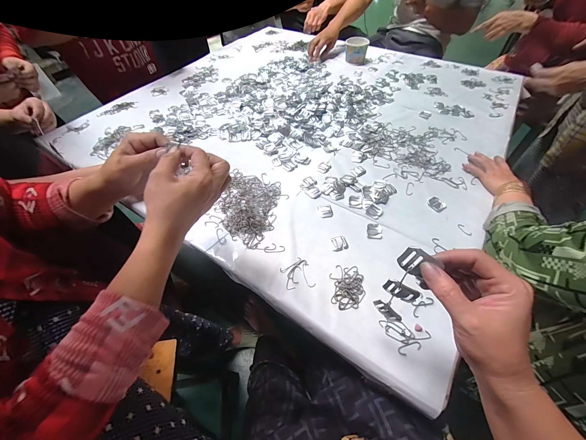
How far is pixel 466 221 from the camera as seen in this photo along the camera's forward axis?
53.8 centimetres

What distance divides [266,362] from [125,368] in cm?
56.8

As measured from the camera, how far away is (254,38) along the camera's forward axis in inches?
52.08

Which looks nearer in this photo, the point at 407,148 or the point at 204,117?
the point at 407,148

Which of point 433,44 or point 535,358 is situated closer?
point 535,358

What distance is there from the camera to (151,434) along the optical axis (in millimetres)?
397

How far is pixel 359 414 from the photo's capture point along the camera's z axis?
1.400 ft

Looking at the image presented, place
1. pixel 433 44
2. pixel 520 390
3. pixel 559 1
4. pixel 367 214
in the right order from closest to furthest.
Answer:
pixel 520 390, pixel 367 214, pixel 559 1, pixel 433 44

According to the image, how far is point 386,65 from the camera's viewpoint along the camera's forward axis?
3.398 ft

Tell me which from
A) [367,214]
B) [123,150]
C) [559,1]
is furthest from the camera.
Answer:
[559,1]

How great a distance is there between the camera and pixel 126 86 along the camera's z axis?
1.08m

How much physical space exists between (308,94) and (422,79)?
462mm

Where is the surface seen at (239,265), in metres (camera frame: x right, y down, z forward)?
(-0.106, 0.089, 0.494)

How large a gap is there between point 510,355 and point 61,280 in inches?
23.82

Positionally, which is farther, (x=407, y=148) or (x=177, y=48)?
(x=177, y=48)

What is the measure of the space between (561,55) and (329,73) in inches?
30.11

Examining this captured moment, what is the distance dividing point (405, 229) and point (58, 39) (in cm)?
134.3

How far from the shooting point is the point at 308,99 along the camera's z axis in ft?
2.67

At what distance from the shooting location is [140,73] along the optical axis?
3.556 ft

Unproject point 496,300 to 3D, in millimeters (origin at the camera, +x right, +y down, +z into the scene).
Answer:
(166, 65, 205)

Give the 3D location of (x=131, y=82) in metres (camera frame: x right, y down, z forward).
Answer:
(-0.697, -0.595, 1.084)

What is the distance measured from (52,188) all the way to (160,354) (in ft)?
1.29

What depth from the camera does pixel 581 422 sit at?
34.2cm
